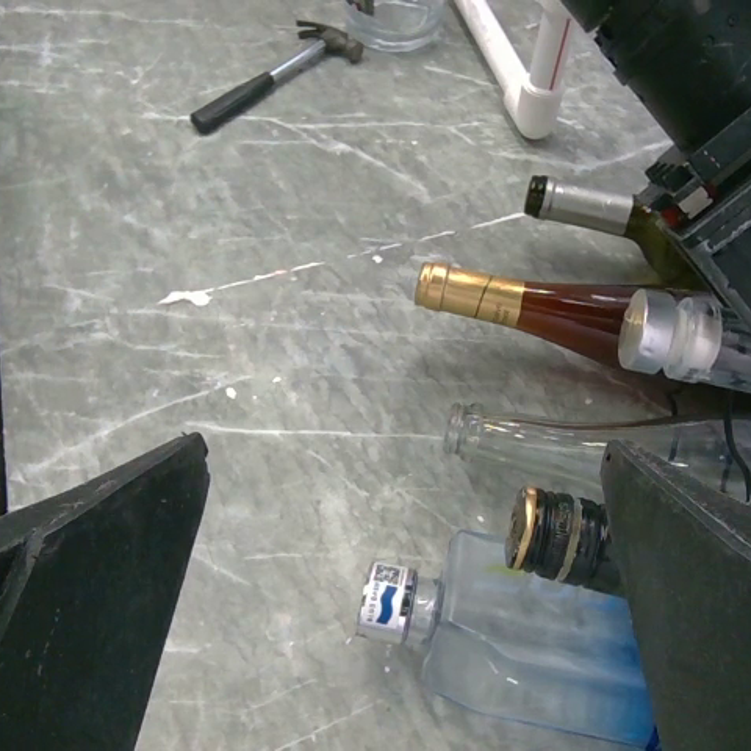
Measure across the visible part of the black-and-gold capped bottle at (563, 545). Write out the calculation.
Actual size ≈ 2.8 cm
Opposite edges: (556, 581), (573, 497)
Apparent size = sqrt((573 - 556)^2 + (581 - 497)^2) = 86 px
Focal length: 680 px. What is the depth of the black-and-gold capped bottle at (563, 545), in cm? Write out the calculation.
Depth = focal length * actual size / apparent size = 680 * 2.8 / 86 = 22.1 cm
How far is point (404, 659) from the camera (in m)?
0.35
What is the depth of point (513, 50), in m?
0.58
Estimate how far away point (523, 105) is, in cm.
53.7
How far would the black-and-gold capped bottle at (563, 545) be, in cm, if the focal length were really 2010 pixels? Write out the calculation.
Depth = focal length * actual size / apparent size = 2010 * 2.8 / 86 = 65.4 cm
